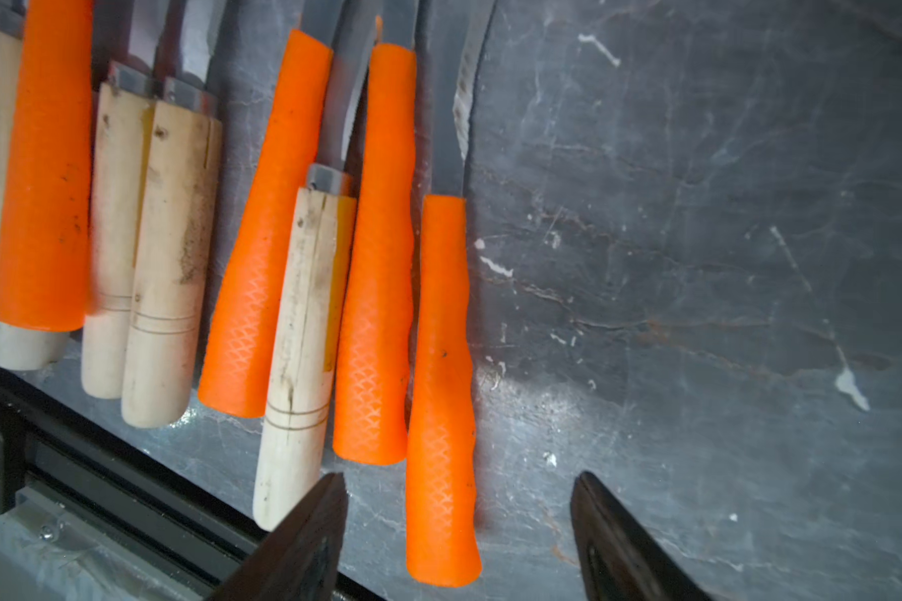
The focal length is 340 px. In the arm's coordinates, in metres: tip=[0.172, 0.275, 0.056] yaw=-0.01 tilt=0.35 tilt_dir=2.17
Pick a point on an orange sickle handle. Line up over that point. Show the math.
Orange sickle handle: pixel (377, 316)
Where the gripper would land: (487, 405)
Error right in the picture ~ -0.039 m
Error up in the picture ~ 0.038 m
Picture right, in the arm's axes = (cos(yaw), sin(yaw)) = (cos(-0.01), sin(-0.01)) = (1.000, -0.010)
Picture up, in the arm's axes = (-sin(yaw), cos(yaw)) = (0.010, 1.000)
Move = error right * picture right + error up * picture up = -0.039 * (1.000, -0.010) + 0.038 * (0.010, 1.000) = (-0.039, 0.038) m
Target = tip + move = (0.172, 0.275) + (-0.039, 0.038) = (0.133, 0.313) m
Length of the move = sqrt((-0.039)**2 + 0.038**2) = 0.054 m
Lined up to begin with (within 0.02 m)? 0.054 >= 0.02, so no
